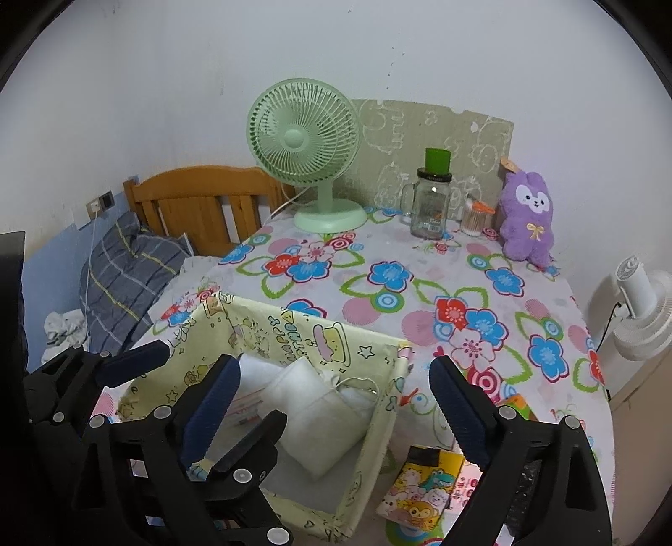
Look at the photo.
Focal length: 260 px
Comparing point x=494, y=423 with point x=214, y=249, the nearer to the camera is point x=494, y=423.
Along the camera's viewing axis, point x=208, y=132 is 26.0 inches out.
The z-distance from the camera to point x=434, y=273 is 16.6 inches.
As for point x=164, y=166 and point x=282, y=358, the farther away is point x=164, y=166.
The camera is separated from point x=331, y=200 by 22.5 inches.
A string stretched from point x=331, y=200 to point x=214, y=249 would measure 23.3 inches.
